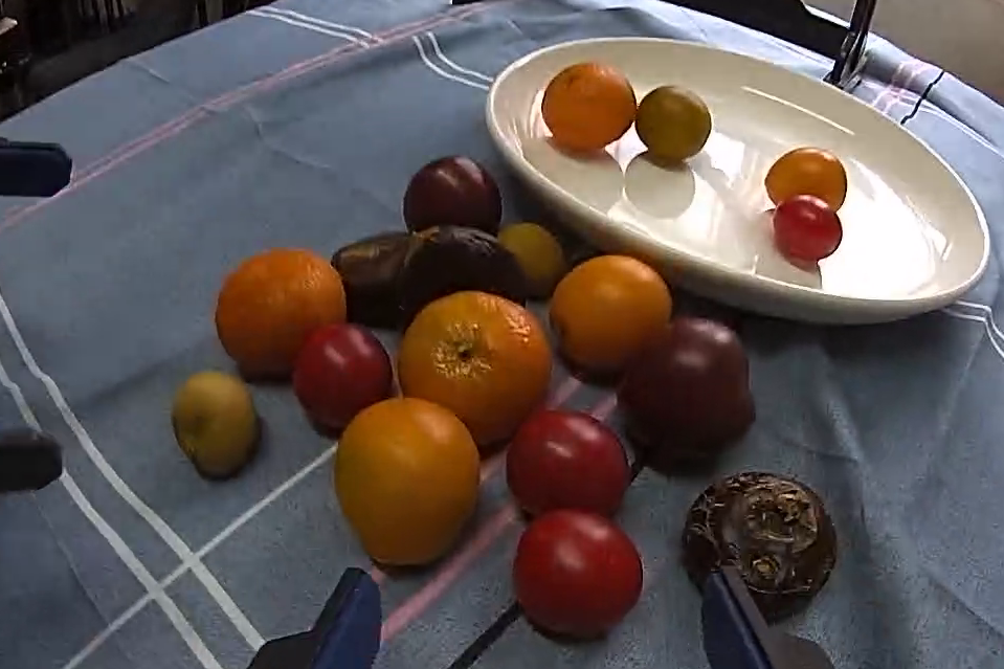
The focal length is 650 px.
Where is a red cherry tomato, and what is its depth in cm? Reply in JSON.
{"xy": [577, 560], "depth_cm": 14.3}
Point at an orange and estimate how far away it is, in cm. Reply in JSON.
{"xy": [477, 357], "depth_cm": 17.2}
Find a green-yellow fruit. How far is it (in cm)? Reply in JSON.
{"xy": [675, 125], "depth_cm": 28.1}
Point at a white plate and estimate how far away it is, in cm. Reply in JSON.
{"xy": [914, 233], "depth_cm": 28.1}
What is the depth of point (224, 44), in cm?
40.2
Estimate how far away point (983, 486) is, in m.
0.195
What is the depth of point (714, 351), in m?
0.177
